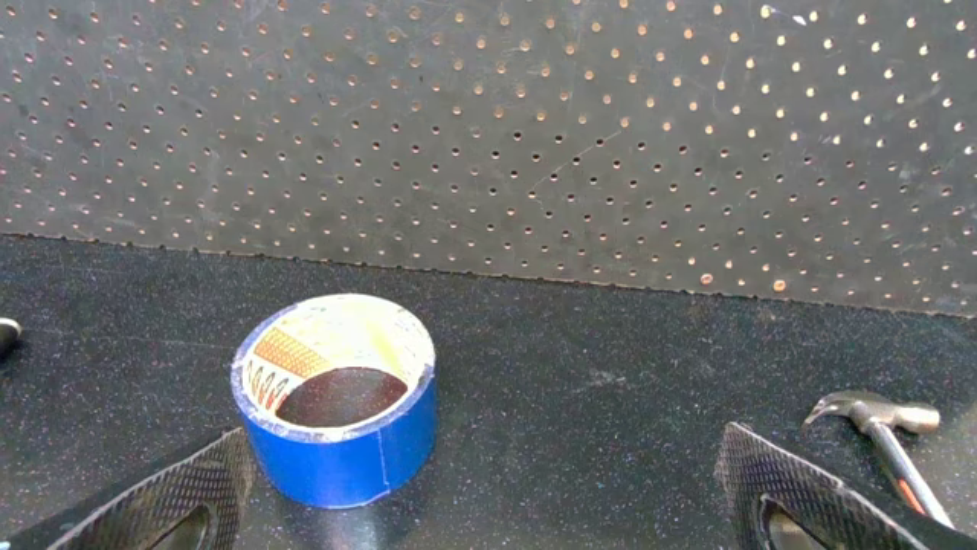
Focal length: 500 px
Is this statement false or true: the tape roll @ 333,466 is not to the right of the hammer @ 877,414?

true

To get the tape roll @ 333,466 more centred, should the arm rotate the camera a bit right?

no

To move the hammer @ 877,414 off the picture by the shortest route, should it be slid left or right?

right

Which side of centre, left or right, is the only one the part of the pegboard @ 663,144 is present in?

right

